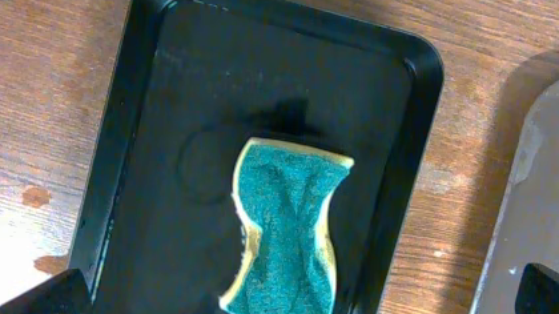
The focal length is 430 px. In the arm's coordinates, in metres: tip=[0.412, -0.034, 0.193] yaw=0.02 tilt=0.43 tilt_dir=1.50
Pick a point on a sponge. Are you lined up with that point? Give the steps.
Sponge: at (289, 174)
Where the gripper would land: (293, 186)
Offset right in the image ≈ -0.003 m
Offset up in the image ≈ 0.007 m
Image right, in the arm's axes = (cos(yaw), sin(yaw)) = (cos(0.02), sin(0.02)) = (1.000, 0.020)
Image up, in the arm's axes = (-sin(yaw), cos(yaw)) = (-0.020, 1.000)
Move = offset right × image right + offset up × image up = -0.003 × (1.000, 0.020) + 0.007 × (-0.020, 1.000) = (-0.003, 0.007) m
Target = tip + move = (0.412, -0.034) + (-0.003, 0.007) = (0.409, -0.027) m
Length of the move = √((-0.003)² + 0.007²) = 0.008 m
Lined up (within 0.02 m)? 0.008 < 0.02, so yes
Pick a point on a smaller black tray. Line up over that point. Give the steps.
Smaller black tray: at (245, 64)
Where the gripper would land: (293, 186)
Offset right in the image ≈ -0.032 m
Offset up in the image ≈ 0.079 m
Image right, in the arm's axes = (cos(yaw), sin(yaw)) = (cos(0.02), sin(0.02)) = (1.000, 0.020)
Image up, in the arm's axes = (-sin(yaw), cos(yaw)) = (-0.020, 1.000)
Move = offset right × image right + offset up × image up = -0.032 × (1.000, 0.020) + 0.079 × (-0.020, 1.000) = (-0.034, 0.078) m
Target = tip + move = (0.412, -0.034) + (-0.034, 0.078) = (0.378, 0.044) m
Length of the move = √((-0.034)² + 0.078²) = 0.085 m
Lined up already (within 0.02 m)? 0.085 ≥ 0.02, so no
